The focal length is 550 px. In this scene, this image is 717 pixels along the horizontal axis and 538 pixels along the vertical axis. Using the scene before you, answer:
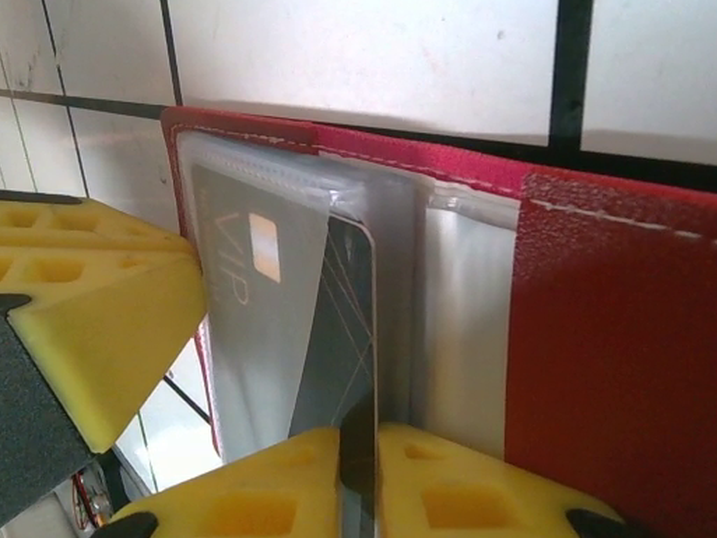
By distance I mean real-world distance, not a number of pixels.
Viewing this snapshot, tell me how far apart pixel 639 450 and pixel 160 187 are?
13.7 centimetres

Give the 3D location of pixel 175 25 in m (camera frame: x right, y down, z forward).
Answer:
(-0.041, -0.055, 0.122)

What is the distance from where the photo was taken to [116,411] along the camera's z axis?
0.108 metres

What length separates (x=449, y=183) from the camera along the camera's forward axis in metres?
0.070

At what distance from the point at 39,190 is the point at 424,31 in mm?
277

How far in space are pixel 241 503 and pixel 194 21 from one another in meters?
0.096

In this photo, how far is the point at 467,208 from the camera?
6.8cm

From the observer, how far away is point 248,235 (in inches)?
3.95

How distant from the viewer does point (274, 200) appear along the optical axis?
9.0cm

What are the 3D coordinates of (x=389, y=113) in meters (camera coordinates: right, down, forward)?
(0.005, -0.023, 0.081)

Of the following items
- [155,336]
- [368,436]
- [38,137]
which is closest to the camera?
[368,436]

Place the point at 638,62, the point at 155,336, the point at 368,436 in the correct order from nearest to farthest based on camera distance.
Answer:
the point at 638,62 → the point at 368,436 → the point at 155,336

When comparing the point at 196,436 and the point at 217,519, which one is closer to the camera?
the point at 217,519

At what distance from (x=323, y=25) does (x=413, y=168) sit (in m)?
0.030

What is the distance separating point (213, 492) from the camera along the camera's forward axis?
6.9 cm

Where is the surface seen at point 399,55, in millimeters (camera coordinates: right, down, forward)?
(6, -30, 76)

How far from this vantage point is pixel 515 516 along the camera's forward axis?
66mm

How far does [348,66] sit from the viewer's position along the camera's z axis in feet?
0.276

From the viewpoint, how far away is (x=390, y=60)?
7.7 centimetres

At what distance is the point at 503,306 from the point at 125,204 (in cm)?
15.4

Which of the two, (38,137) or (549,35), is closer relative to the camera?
(549,35)

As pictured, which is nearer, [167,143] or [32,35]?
[167,143]
